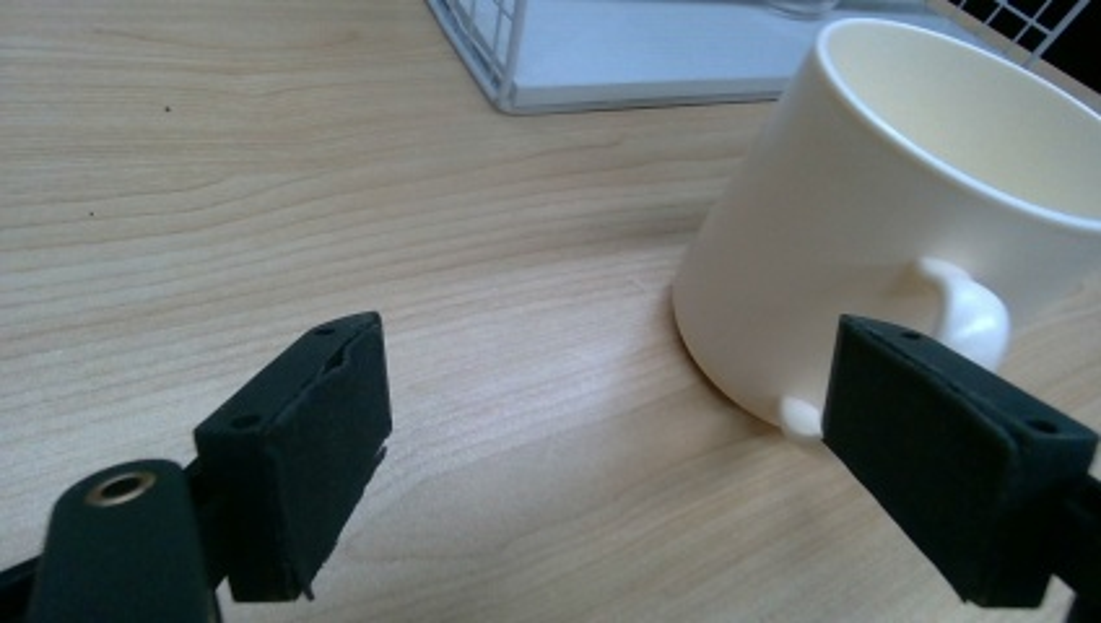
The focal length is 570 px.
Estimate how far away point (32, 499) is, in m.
0.12
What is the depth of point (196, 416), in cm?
13.7
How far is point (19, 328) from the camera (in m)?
0.14
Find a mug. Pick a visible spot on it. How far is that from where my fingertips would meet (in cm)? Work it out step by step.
Where the fingertips would meet: at (598, 349), depth ≈ 11.4 cm
Mug: at (907, 208), depth ≈ 11.1 cm
Ahead = object depth - fingertip depth = 11.1 - 11.4 = -0.3 cm
Right of the fingertips ≈ 6.1 cm
Down from the fingertips ≈ -2.8 cm
Distance = sqrt(ahead^2 + right^2 + down^2) = sqrt((-0.3)^2 + 6.1^2 + (-2.8)^2) = 6.7 cm
